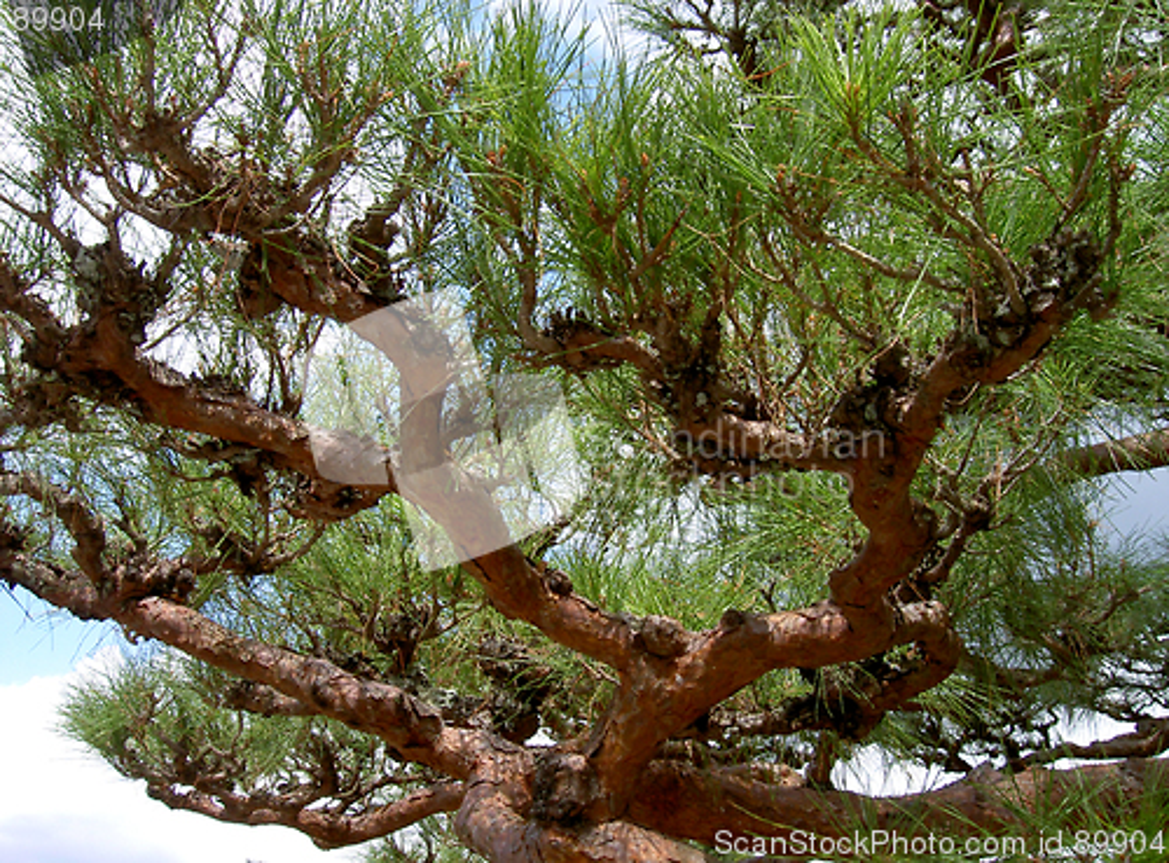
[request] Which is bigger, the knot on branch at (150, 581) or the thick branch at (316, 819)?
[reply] The thick branch
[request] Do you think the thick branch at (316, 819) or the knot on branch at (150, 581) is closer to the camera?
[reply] The knot on branch
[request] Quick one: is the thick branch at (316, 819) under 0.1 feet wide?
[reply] No
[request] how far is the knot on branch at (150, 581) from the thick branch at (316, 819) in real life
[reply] ~1.9 feet
